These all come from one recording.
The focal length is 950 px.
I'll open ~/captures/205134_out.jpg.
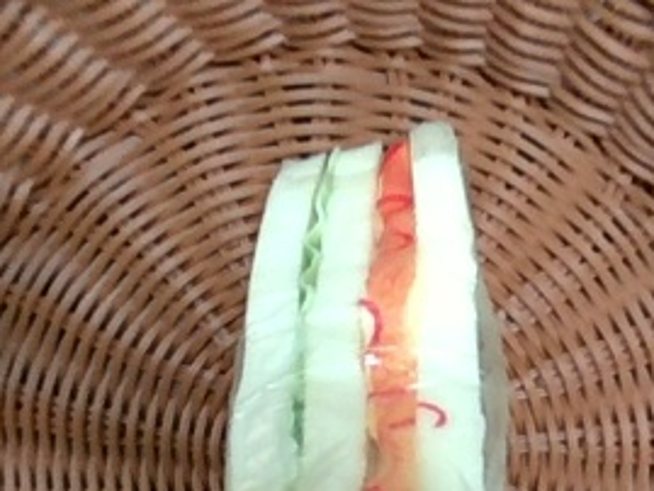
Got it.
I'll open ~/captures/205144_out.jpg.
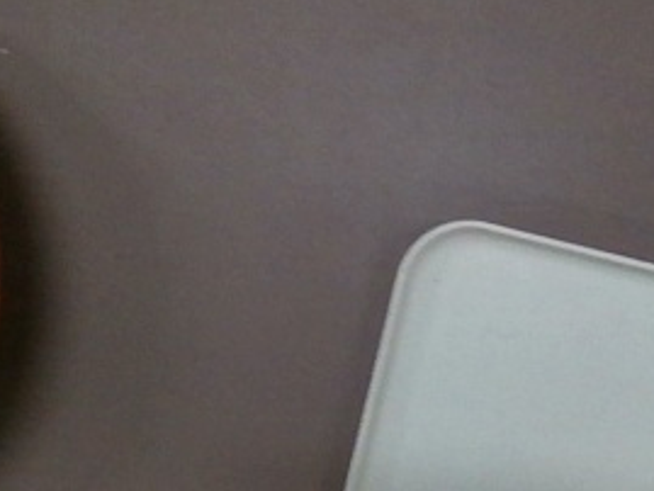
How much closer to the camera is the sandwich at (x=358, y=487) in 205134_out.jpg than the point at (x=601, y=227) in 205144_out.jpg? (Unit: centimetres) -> 28.9 cm
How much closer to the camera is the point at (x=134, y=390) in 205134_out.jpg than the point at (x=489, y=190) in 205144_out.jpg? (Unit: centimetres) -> 18.9 cm
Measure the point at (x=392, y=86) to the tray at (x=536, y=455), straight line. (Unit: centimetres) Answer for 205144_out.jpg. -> 19.0 cm
